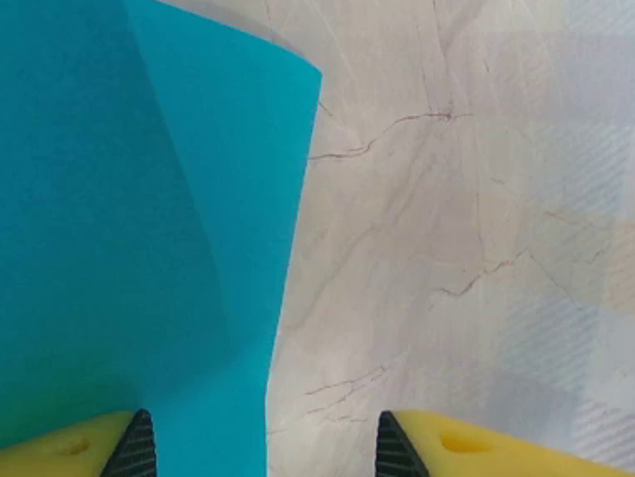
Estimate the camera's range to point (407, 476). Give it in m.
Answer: Close to 0.078 m.
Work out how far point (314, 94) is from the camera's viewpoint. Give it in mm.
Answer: That's 114 mm.
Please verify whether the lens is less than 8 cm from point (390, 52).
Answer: no
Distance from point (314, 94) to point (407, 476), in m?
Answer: Roughly 0.064 m.
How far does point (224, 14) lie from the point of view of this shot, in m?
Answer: It's 0.097 m away.
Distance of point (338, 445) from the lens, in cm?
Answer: Point (338, 445) sits about 15.0 cm away.
